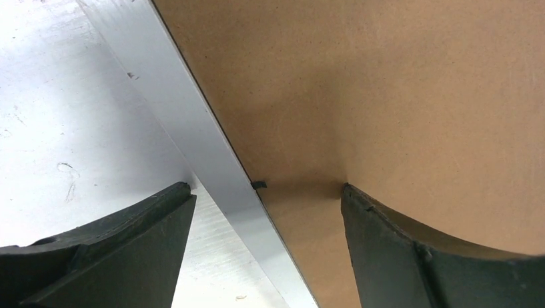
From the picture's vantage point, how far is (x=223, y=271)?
0.195 m

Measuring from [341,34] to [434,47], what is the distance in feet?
0.140

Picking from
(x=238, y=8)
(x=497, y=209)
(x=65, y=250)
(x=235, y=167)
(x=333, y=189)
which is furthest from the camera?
(x=497, y=209)

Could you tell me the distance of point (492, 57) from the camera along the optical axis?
12.8cm

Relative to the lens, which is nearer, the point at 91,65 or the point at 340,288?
the point at 91,65

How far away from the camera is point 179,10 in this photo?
0.100 meters

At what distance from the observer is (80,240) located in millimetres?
74

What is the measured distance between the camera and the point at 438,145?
0.149 m

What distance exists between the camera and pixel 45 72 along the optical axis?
0.108 meters

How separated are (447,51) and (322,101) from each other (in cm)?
5.8

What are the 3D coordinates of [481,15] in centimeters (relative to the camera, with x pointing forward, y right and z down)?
(11.7, 8.6, -5.7)

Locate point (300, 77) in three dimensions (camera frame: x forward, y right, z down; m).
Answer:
(0.119, 0.012, -0.032)

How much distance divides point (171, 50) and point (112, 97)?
0.119 ft

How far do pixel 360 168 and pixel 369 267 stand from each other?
0.059 meters

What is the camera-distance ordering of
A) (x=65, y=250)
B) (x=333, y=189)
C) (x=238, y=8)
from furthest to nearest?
(x=333, y=189) > (x=238, y=8) > (x=65, y=250)

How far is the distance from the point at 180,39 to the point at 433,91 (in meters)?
0.111

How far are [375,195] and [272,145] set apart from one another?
0.069 meters

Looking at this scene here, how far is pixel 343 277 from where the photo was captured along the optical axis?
0.652 feet

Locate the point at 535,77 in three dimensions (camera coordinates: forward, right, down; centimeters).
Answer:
(13.7, 12.7, -3.7)

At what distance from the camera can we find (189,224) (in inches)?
5.64

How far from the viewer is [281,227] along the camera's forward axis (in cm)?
16.2

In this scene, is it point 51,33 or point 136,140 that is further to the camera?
point 136,140

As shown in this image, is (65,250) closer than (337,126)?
Yes
